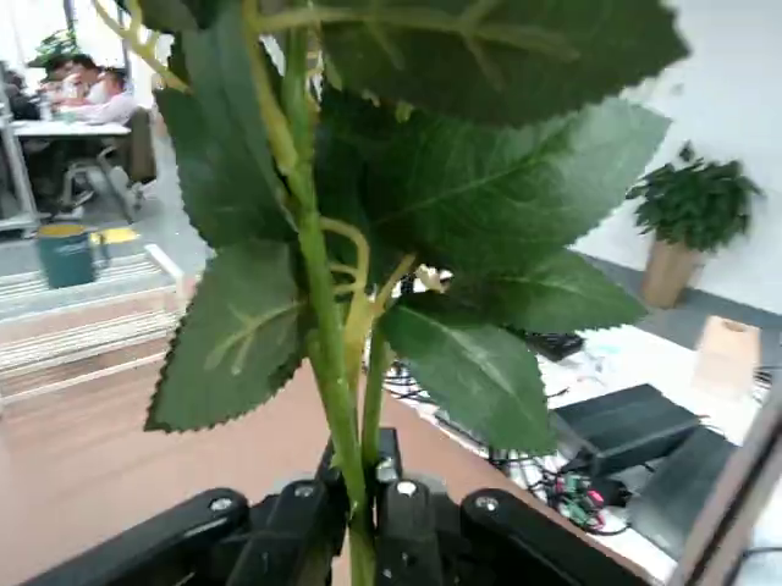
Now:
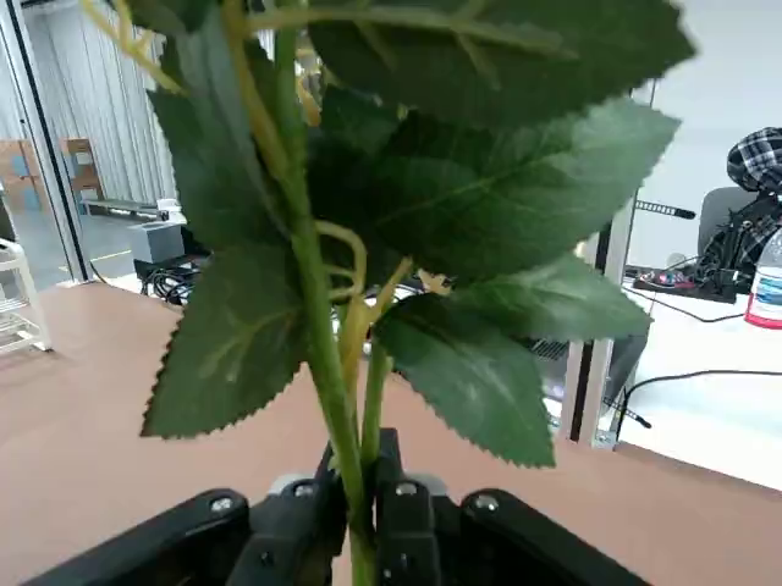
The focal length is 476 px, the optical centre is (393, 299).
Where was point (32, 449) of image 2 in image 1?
[174, 479]
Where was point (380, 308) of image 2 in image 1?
moved
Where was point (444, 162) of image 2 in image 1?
moved
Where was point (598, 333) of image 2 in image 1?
moved
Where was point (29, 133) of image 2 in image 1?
hidden
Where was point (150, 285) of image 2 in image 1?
hidden
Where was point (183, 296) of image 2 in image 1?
hidden
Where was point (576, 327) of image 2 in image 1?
moved
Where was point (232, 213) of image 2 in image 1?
moved
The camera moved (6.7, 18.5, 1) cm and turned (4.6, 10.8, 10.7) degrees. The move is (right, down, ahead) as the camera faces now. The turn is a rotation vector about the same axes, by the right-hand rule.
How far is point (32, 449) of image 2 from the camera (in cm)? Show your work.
In image 1: (174, 479)
Lens distortion: small
Without the rotation = (174, 479) rotated by (-4.6, -10.8, -10.7) degrees = (91, 600)
Shift in y = 600 - 449 = 151 px
Pixels from centre = 600 - 299 = 301 px
Depth = (focal length × move down - pixels from centre × move ahead) / shift = (476 × 18.5 - 301 × 1) / 151 = (8806 - 301) / 151 = 8505 / 151 = 56.3 cm
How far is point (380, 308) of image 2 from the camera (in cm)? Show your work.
In image 1: it moved, so can't triangulate
Estimated depth ≈ 10.9 cm
